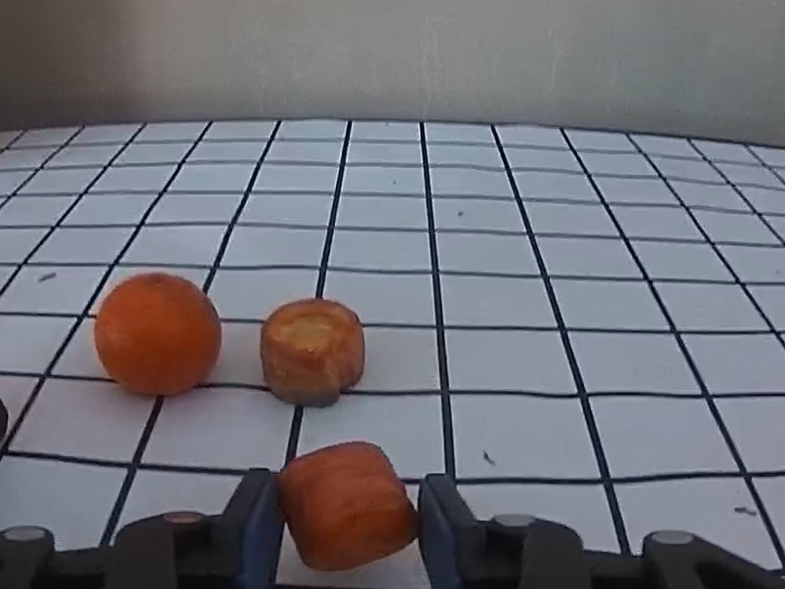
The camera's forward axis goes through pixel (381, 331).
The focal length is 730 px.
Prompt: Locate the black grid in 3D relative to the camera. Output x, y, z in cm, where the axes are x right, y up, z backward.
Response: (11.0, -0.6, -27.4)

